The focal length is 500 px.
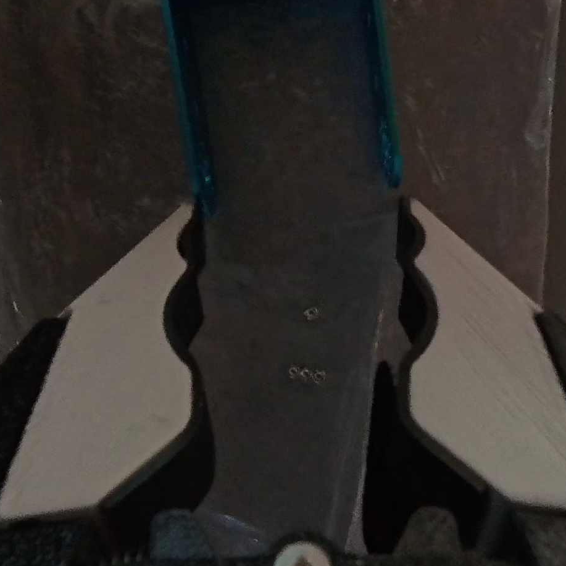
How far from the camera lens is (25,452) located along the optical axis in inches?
2.81

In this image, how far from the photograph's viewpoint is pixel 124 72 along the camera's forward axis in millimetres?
155

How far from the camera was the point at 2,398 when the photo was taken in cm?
7.9

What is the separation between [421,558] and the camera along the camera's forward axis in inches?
2.14

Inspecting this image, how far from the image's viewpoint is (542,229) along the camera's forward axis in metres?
0.152

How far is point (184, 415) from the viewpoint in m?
0.075
